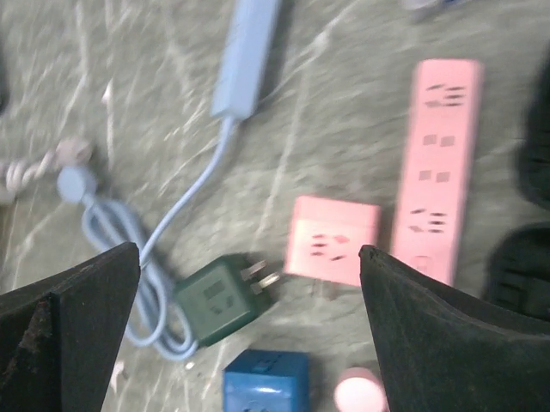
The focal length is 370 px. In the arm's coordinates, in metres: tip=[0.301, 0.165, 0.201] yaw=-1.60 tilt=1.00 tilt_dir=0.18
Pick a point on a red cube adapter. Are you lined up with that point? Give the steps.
Red cube adapter: at (334, 225)
Where the gripper would land if it went straight down: (309, 246)
Offset right in the picture ≈ 0.019 m
Offset up in the picture ≈ 0.016 m
Picture right, in the arm's axes = (cos(yaw), sin(yaw)) = (cos(-1.60), sin(-1.60)) = (-0.029, -1.000)
Picture up, in the arm's axes = (-sin(yaw), cos(yaw)) = (1.000, -0.029)
Move = offset right · picture right + offset up · picture up = 0.019 · (-0.029, -1.000) + 0.016 · (1.000, -0.029) = (0.015, -0.019) m
Goal = tip + move = (0.301, 0.165) + (0.015, -0.019) = (0.316, 0.146) m
Distance to move = √(0.015² + (-0.019)²) = 0.024 m
Lined up (within 0.02 m)? 0.024 ≥ 0.02, so no
